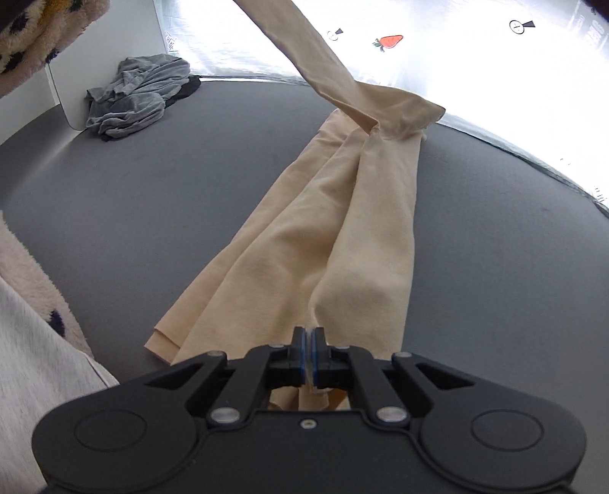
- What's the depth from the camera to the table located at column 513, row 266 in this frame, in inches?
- Around 11.1 in.
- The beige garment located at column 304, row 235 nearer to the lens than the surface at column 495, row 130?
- Yes.
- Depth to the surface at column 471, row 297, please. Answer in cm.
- Around 25.5 cm.
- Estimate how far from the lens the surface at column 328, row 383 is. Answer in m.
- Around 0.092 m.
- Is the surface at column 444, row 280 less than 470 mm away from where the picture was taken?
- Yes.
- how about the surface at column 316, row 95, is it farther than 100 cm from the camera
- No.
